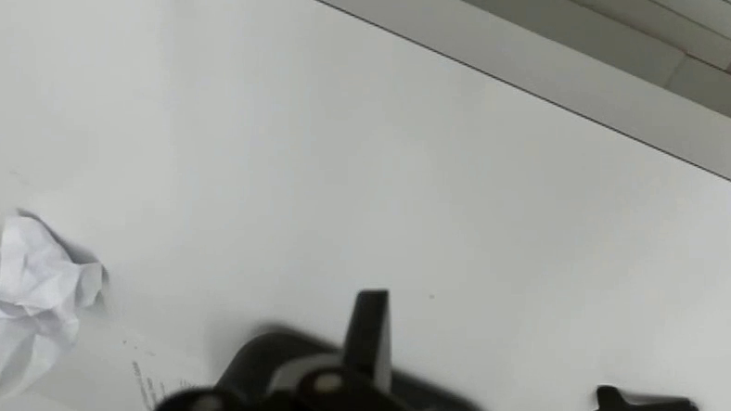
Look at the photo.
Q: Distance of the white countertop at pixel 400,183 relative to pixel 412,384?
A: 16.9 cm
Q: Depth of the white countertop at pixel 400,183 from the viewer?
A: 31.8 cm
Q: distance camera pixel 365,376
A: 12.3 cm
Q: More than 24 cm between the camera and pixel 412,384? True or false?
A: true
